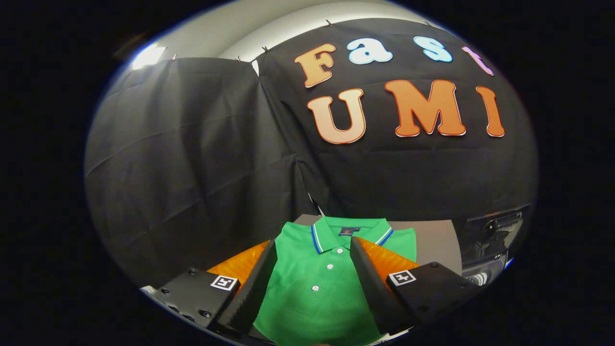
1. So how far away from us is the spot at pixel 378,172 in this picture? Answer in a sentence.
Relative to the camera, the spot at pixel 378,172 sits at a depth of 84.2 cm.
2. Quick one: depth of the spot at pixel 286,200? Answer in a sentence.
The photo places the spot at pixel 286,200 at a depth of 105.2 cm.
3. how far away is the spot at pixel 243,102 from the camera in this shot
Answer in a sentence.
In this image, the depth of the spot at pixel 243,102 is roughly 81.8 cm.
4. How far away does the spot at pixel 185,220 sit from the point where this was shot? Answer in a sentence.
The scene depth at the spot at pixel 185,220 is 55.7 cm.
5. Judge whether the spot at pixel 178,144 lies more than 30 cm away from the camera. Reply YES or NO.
YES
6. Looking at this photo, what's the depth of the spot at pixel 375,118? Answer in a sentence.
Measured from the camera, the spot at pixel 375,118 is 71.3 cm away.
